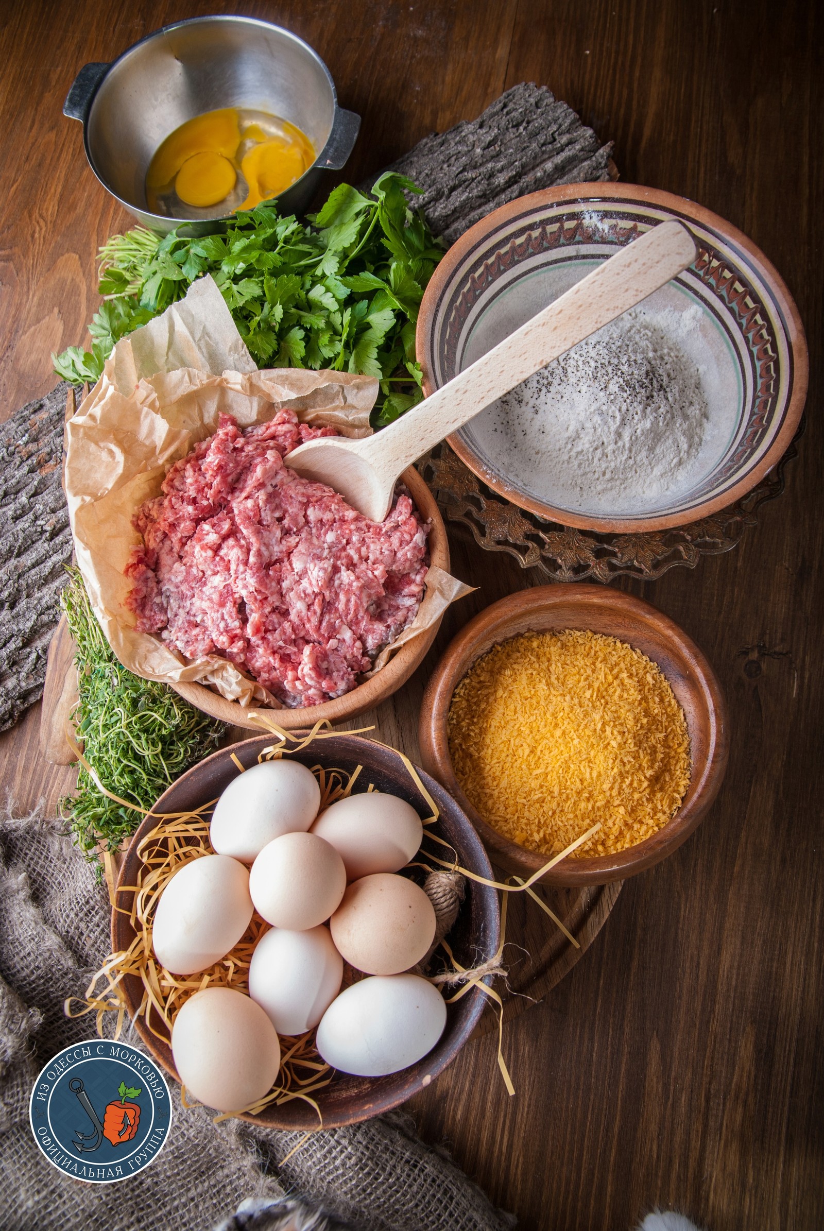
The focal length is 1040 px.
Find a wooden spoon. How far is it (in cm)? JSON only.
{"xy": [495, 372], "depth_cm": 46.6}
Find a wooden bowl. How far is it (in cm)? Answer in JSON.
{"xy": [463, 931], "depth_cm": 46.8}
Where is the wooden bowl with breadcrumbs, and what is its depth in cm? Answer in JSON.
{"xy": [577, 731], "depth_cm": 50.2}
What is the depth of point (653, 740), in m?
0.513
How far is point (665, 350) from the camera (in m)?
0.539
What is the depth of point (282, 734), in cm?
45.6
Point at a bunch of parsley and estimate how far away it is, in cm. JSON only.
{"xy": [288, 287], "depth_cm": 53.0}
